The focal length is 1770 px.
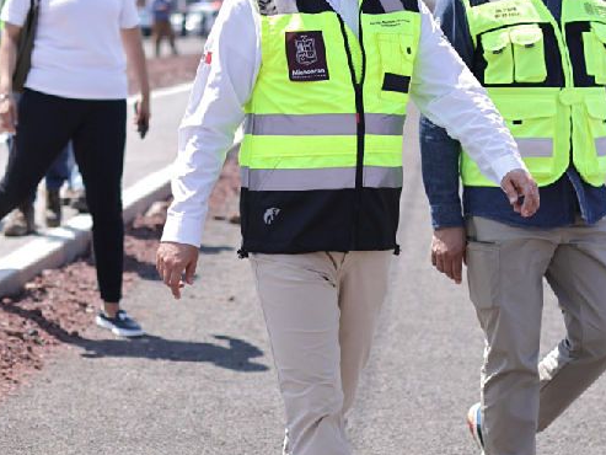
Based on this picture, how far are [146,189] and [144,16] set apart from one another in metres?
45.2

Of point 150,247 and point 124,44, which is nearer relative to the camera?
point 124,44

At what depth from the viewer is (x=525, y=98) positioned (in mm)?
5467

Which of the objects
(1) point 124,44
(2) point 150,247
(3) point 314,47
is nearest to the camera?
(3) point 314,47

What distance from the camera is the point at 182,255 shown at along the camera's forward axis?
4736 millimetres

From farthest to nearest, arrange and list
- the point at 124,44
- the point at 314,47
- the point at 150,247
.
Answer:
1. the point at 150,247
2. the point at 124,44
3. the point at 314,47

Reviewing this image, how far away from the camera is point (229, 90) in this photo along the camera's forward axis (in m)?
4.75

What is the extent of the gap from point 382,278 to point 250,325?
4252 mm

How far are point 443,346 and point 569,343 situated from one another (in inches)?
120

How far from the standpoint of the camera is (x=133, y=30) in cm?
916

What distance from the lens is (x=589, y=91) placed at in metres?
5.53

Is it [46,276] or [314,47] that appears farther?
[46,276]

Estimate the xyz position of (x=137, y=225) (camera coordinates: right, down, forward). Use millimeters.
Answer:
(-1170, -13, 12530)

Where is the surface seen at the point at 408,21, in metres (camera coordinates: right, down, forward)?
(0.29, -0.57, 4.87)

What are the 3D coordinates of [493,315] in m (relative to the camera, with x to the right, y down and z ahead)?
(0.59, 0.27, 5.51)

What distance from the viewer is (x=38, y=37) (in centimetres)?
870

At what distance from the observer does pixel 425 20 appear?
16.4 ft

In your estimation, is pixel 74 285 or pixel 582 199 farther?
pixel 74 285

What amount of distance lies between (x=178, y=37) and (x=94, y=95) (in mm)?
61020

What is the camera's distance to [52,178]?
37.6 feet

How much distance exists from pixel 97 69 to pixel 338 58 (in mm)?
4147

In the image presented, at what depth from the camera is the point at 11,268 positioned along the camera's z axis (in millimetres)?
9582

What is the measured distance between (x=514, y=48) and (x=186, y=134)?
117 cm
